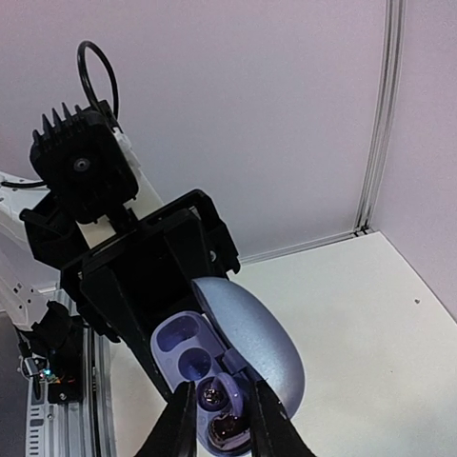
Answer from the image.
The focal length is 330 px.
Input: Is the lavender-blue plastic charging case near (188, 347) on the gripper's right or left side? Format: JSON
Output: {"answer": "left"}
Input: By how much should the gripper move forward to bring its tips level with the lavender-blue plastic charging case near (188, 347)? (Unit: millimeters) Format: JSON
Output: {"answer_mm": 24}
